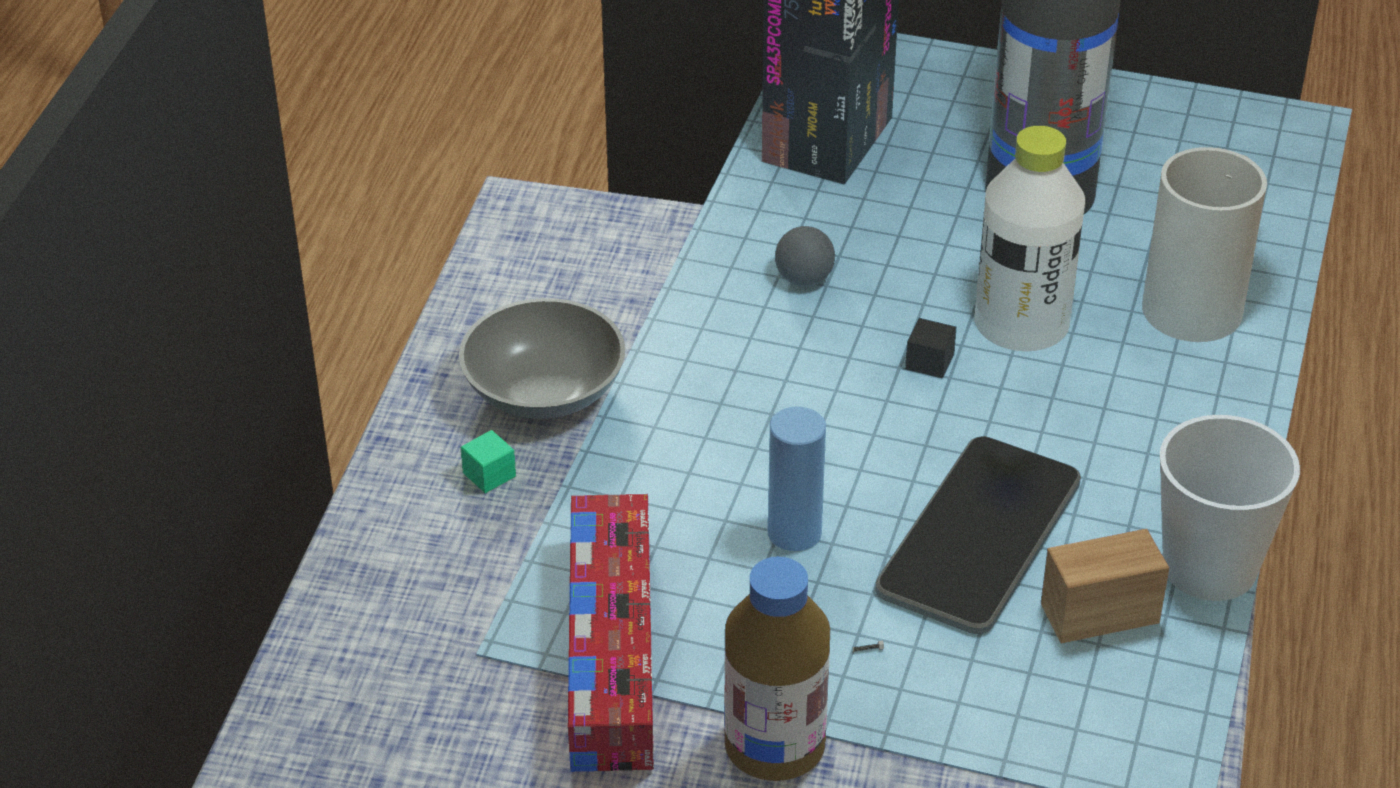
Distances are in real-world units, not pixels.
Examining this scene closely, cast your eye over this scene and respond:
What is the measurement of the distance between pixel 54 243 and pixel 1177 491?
65.3 cm

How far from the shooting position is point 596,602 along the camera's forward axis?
1379 mm

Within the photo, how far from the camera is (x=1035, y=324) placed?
1.580 metres

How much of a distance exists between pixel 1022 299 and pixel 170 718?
656 millimetres

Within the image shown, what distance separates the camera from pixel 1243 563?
1406 mm

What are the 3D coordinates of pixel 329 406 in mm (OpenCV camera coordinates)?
(-432, 15, 2902)

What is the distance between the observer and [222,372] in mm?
1725

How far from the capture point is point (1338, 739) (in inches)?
99.22

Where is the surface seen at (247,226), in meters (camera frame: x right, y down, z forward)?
(-0.315, -0.117, 1.731)

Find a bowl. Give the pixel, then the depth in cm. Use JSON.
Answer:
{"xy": [542, 357], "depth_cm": 158.6}

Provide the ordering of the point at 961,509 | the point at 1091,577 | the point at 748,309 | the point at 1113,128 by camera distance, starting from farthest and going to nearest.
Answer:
the point at 1113,128 > the point at 748,309 > the point at 961,509 > the point at 1091,577

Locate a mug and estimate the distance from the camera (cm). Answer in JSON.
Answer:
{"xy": [1203, 243], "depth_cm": 154.8}

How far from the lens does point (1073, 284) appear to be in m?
1.581

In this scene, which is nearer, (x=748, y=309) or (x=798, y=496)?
(x=798, y=496)

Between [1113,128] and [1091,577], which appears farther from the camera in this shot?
[1113,128]

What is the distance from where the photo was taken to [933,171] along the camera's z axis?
68.44 inches

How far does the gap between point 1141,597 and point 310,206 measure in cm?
197.2

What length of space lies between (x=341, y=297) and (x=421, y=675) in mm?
1704

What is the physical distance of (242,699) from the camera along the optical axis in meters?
1.381
